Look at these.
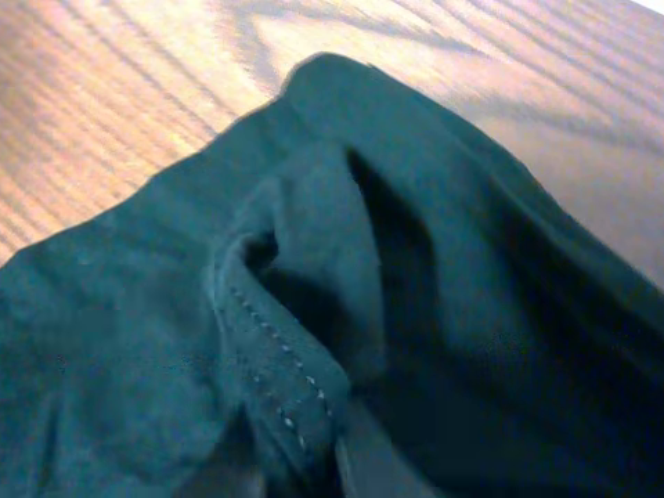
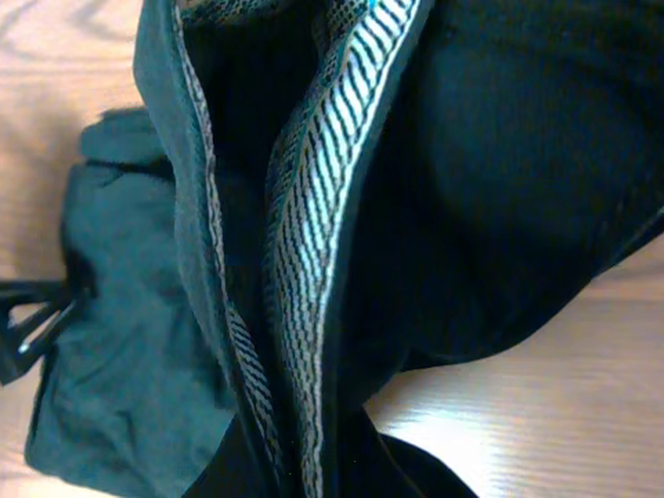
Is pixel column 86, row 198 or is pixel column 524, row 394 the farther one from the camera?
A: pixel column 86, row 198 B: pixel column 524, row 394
A
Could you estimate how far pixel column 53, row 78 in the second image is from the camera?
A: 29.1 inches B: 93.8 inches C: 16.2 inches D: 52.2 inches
C
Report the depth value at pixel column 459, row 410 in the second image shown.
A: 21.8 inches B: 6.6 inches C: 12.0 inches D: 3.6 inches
C
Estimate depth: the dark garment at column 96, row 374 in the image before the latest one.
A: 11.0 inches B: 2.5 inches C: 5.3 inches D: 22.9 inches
C
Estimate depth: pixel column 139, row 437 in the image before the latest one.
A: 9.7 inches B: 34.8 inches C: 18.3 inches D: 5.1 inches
D
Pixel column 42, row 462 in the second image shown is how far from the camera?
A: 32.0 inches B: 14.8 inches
B
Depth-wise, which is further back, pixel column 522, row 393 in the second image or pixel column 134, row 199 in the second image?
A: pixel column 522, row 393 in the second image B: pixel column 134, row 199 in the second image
B
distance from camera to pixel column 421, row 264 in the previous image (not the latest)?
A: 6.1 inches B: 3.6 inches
A
